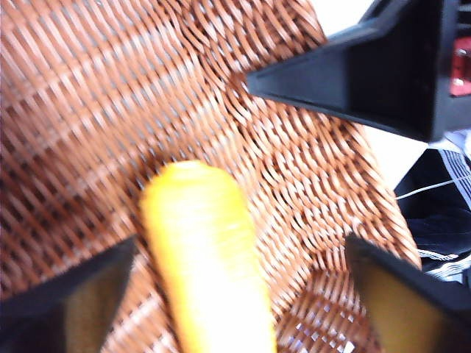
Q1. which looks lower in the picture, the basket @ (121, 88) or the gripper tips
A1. The gripper tips

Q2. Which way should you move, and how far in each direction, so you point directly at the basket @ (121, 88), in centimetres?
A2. Left by 6.5 centimetres; up by 5.3 centimetres

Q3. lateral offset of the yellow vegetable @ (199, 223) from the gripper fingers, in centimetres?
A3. Left by 2.2 centimetres

